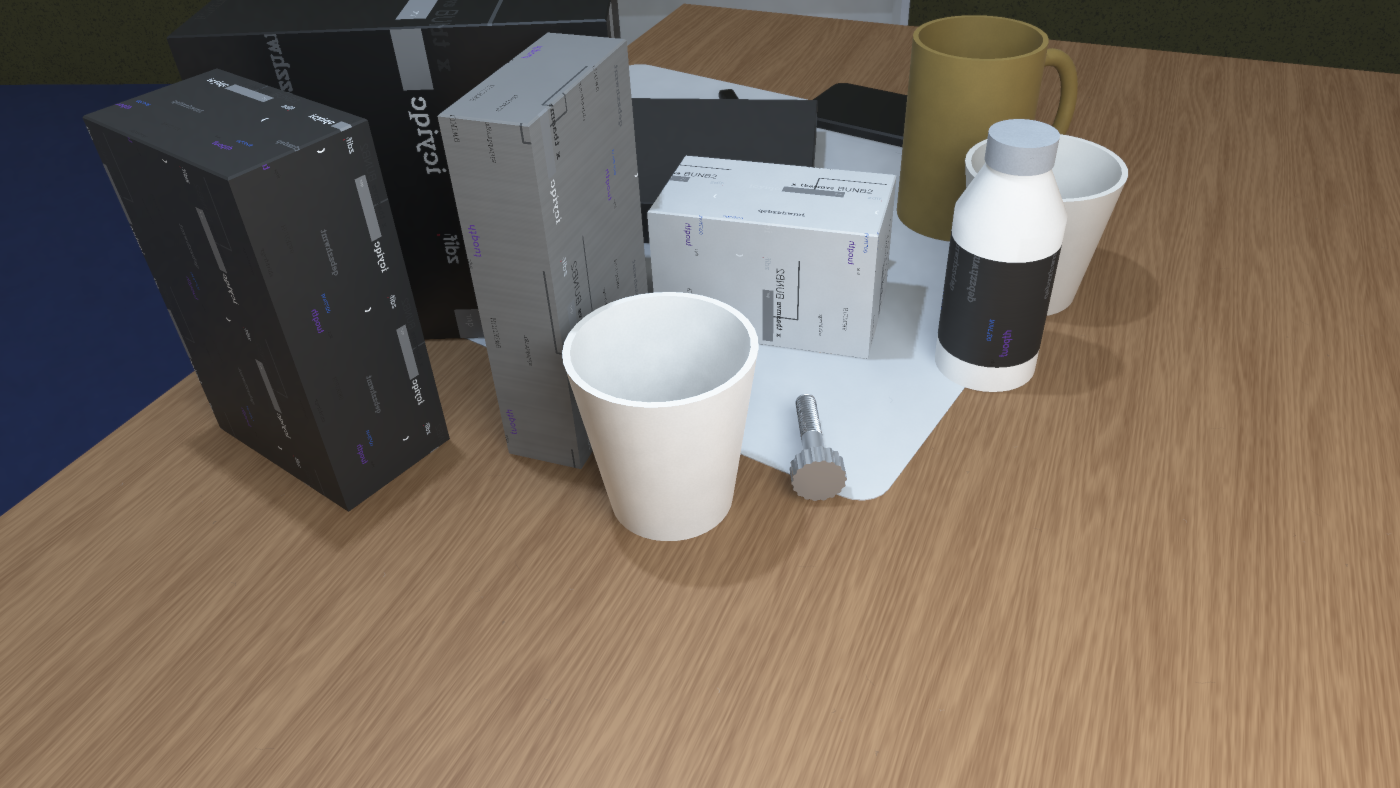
- The box near <279, 274> vs the spot at pixel <949, 364>, which is nearer the lens?
- The box near <279, 274> and the spot at pixel <949, 364> differ in depth, and the closer of them is the box near <279, 274>.
- In this picture, how far from the camera is the bolt near <815, 461>?
- The distance from the camera to the bolt near <815, 461> is 0.424 m.
- What's the z-distance of the cup near <670, 442> from the camera?
- Along the camera's viewing axis, the cup near <670, 442> is 0.378 m out.
- Who's farther from the camera here, the bottle near <1002, 261> or the spot at pixel <705, 453>?
- When the bottle near <1002, 261> and the spot at pixel <705, 453> are compared by camera distance, the farther is the bottle near <1002, 261>.
- Measured from the camera, is the spot at pixel <643, 428> farther than the spot at pixel <784, 283>?
- no
- need distance the box near <279, 274> to the cup near <670, 442>
- The box near <279, 274> and the cup near <670, 442> sit about 0.159 m from each other.
